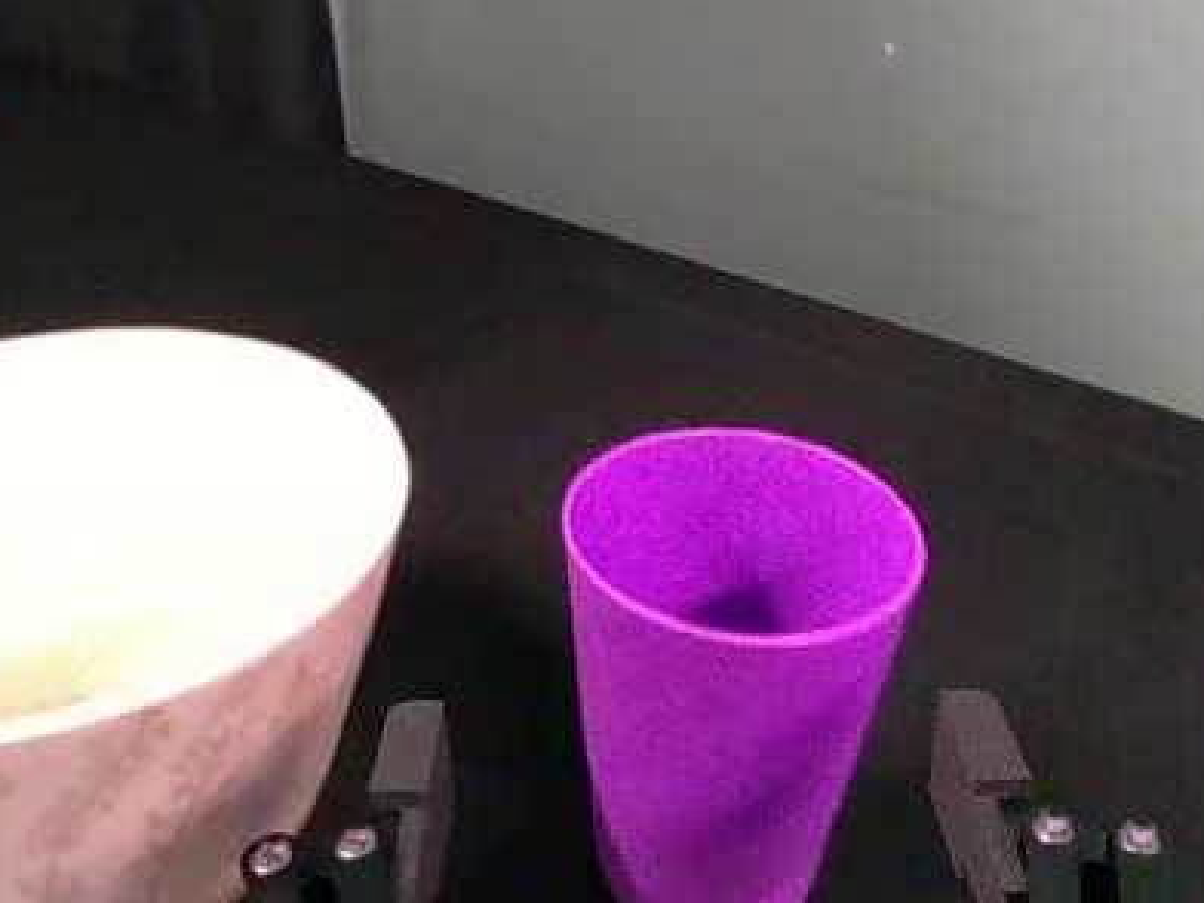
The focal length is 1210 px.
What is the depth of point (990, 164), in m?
0.743
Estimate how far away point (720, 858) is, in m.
0.218
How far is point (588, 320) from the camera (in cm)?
47.0
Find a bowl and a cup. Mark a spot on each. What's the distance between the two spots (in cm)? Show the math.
Bowl: pixel (1, 625), depth ≈ 27.3 cm
Cup: pixel (744, 563), depth ≈ 25.5 cm
Difference in the image plane ≈ 16.7 cm
Depth difference = 27.3 − 25.5 = 1.8 cm
Distance = √(difference in the image plane² + depth difference²) = √(16.7² + 1.8²) = 16.8 cm
